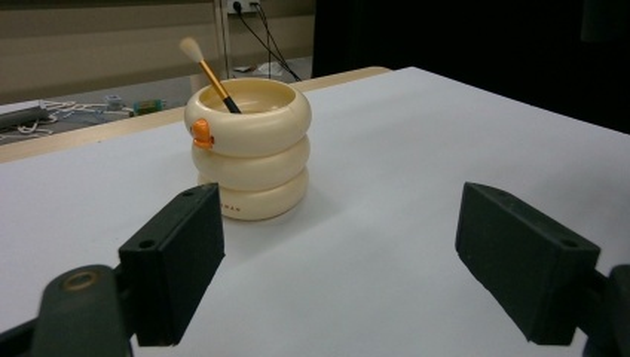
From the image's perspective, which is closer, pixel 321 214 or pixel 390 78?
pixel 321 214

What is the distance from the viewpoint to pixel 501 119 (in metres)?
0.485

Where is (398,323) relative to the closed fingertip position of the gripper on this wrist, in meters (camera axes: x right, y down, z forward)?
(0.046, 0.089, 0.101)

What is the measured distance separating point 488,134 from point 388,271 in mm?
298

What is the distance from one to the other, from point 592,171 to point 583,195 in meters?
0.064

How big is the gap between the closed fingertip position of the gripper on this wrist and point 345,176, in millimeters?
238

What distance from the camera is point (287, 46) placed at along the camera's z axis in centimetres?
178.8

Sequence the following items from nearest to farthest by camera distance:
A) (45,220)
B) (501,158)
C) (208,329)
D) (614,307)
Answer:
(614,307), (208,329), (45,220), (501,158)

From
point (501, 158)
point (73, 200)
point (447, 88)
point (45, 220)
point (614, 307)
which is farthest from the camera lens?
point (447, 88)

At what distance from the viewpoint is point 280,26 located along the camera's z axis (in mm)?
1701

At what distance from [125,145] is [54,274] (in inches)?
7.46

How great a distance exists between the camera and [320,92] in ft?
1.775

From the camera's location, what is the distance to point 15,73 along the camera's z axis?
127.7cm

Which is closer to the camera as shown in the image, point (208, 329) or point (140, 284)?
point (140, 284)

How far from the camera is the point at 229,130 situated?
23.0cm

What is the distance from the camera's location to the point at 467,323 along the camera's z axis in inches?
8.51

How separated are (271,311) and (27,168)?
315 mm

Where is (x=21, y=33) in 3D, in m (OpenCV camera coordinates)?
(-1.123, -0.555, 1.228)

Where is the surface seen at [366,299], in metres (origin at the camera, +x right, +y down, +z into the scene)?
(0.036, 0.086, 0.228)

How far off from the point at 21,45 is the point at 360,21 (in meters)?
1.344

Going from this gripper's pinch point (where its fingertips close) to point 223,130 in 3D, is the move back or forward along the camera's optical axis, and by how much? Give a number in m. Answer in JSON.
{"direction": "forward", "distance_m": 0.117}

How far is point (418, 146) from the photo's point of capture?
1.340 feet

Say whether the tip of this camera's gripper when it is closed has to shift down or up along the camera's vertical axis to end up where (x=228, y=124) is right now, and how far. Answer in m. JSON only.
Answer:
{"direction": "up", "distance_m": 0.046}

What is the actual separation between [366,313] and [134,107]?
7.560 feet

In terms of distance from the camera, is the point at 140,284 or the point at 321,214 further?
the point at 321,214

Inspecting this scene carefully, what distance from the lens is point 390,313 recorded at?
220 mm

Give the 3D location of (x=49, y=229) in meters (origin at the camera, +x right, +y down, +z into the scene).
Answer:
(-0.224, 0.043, 0.270)
